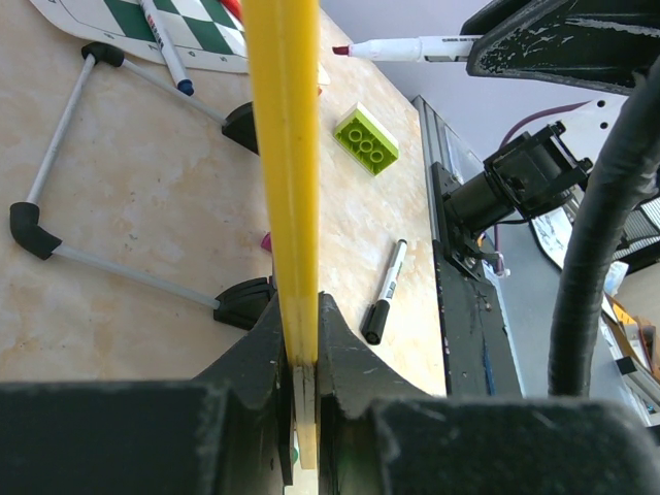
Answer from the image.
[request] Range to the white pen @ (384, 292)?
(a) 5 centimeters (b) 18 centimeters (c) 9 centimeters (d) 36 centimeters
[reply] (d)
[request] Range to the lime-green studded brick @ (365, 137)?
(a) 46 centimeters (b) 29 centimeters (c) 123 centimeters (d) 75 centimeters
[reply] (a)
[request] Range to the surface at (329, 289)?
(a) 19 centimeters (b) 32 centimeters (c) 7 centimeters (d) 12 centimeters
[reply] (b)
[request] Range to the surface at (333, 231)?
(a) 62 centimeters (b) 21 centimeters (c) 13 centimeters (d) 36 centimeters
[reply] (d)
